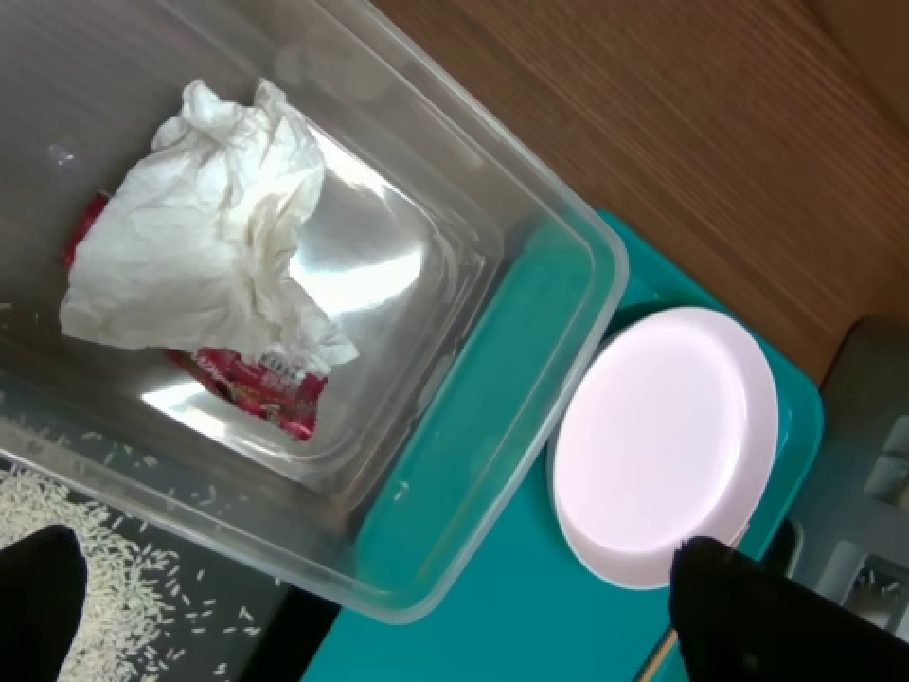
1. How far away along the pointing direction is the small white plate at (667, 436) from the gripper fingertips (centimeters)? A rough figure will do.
Measured along the approach axis, the fingertips are short of the small white plate at (667, 436) by 28 centimeters.
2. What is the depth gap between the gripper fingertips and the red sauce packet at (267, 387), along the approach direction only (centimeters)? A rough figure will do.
Measured along the approach axis, the fingertips are short of the red sauce packet at (267, 387) by 17 centimeters.
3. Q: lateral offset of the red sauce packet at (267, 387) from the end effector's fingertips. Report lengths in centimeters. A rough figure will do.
The lateral move that lines the hand up with the red sauce packet at (267, 387) is 5 centimeters left.
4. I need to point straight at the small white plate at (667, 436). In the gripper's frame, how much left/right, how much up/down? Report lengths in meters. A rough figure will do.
In the gripper frame, pointing the fingers straight at the small white plate at (667, 436) calls for a shift of 0.19 meters right and 0.17 meters down.
